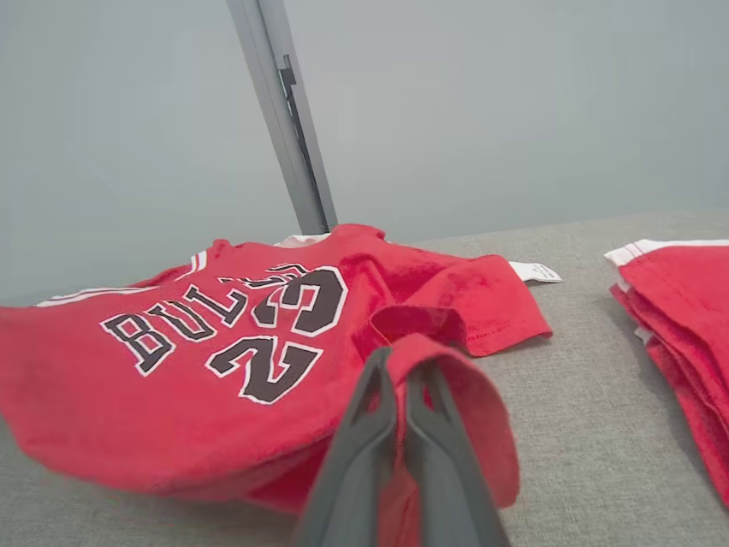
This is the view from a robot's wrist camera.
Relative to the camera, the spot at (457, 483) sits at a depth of 6.1 cm.
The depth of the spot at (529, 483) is 16.0 cm.
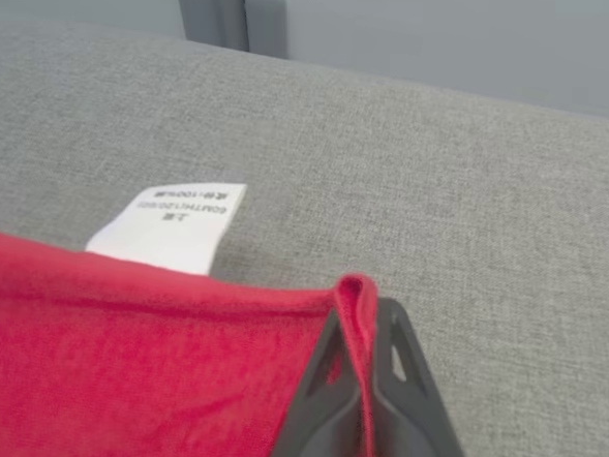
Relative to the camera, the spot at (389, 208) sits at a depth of 17.3 cm.
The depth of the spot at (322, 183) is 18.0 cm.
